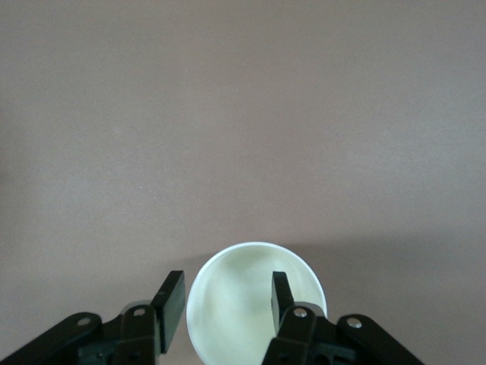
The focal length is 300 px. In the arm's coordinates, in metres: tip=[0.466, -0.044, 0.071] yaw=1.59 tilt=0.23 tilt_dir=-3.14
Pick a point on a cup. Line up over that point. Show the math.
Cup: pixel (230, 317)
Spot straight below the gripper: (231, 280)
Gap right in the picture ≈ 0.000 m
Gap up in the picture ≈ -0.023 m
Picture right, in the arm's axes = (cos(yaw), sin(yaw)) = (cos(1.59), sin(1.59)) = (-0.019, 1.000)
Picture up, in the arm's axes = (-sin(yaw), cos(yaw)) = (-1.000, -0.019)
Move = gap right × picture right + gap up × picture up = 0.000 × (-0.019, 1.000) + (-0.023) × (-1.000, -0.019) = (0.023, 0.000) m
New position = tip + move = (0.466, -0.044) + (0.023, 0.000) = (0.489, -0.044) m
Length of the move = √(0.023² + 0.000²) = 0.023 m
Lined up to begin with (within 0.02 m)? 0.023 ≥ 0.02, so no
